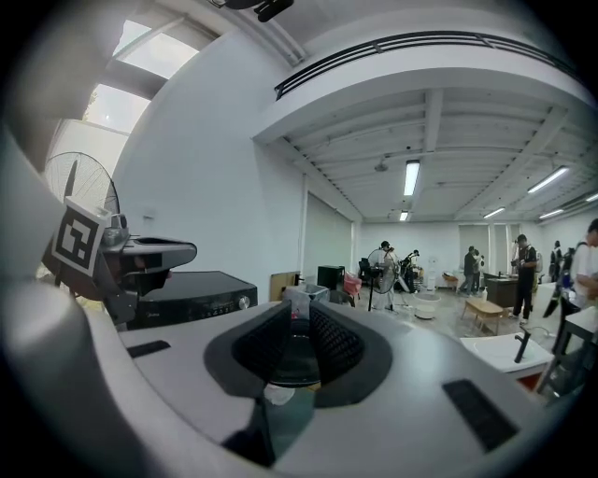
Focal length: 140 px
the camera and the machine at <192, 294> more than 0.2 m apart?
Yep
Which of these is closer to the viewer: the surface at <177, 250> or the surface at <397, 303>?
The surface at <177, 250>
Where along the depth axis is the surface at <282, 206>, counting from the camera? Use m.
2.15 m
